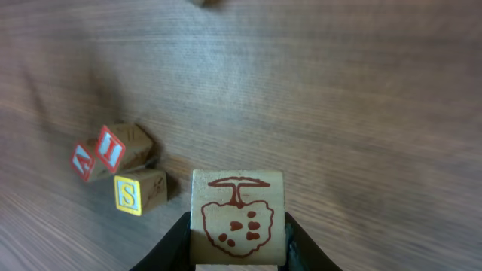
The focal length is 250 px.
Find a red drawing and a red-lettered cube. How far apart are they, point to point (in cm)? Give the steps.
Red drawing: at (260, 224), depth ≈ 8.2 cm
Red-lettered cube: at (124, 144), depth ≈ 19.3 cm
Difference across the image ≈ 10.0 cm
Depth difference = 19.3 − 8.2 = 11.1 cm
Total distance = √(difference across the image² + depth difference²) = √(10.0² + 11.1²) = 14.9 cm
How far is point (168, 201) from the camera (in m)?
0.22
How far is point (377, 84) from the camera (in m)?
0.14
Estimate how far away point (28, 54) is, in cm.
29.0
